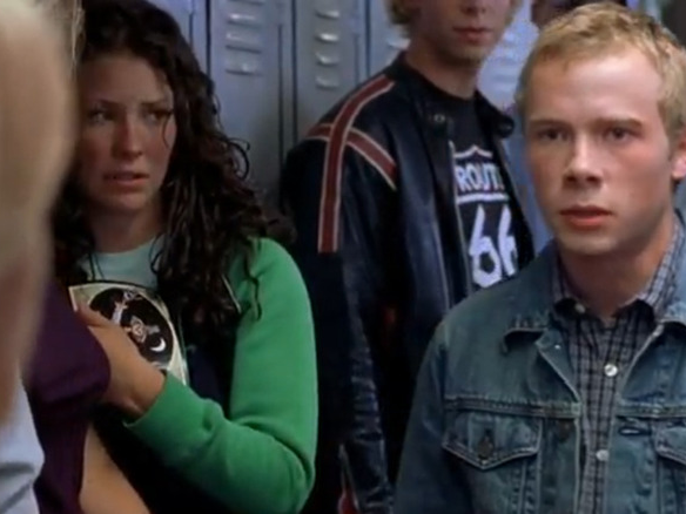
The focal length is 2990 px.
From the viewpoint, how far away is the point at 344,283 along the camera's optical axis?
4004 mm

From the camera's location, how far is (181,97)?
11.5 ft

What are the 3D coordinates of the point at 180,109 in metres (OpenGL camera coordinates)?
(-0.19, 0.17, -3.52)

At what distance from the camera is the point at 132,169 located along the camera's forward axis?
3.42 meters

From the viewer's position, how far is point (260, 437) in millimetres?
3306

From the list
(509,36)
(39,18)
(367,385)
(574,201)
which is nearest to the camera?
(39,18)

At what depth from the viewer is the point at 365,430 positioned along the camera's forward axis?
400cm

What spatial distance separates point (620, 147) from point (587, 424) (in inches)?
10.7

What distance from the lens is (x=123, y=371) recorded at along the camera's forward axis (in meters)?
3.14

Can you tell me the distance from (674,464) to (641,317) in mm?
166

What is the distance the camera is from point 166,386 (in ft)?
10.5

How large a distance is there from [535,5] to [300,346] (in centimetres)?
189

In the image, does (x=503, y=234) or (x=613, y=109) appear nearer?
(x=613, y=109)

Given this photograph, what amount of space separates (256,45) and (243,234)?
3.70ft

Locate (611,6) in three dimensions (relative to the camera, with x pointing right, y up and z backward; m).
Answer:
(0.27, 0.26, -3.06)

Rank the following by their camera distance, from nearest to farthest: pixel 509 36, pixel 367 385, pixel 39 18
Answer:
pixel 39 18 → pixel 367 385 → pixel 509 36

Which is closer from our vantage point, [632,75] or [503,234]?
[632,75]

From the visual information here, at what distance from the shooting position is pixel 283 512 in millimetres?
3375

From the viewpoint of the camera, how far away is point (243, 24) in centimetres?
451

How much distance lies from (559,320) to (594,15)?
12.7 inches

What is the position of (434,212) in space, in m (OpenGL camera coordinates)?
(0.13, 0.06, -4.13)

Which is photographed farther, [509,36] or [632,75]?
[509,36]

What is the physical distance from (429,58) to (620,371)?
1.52m
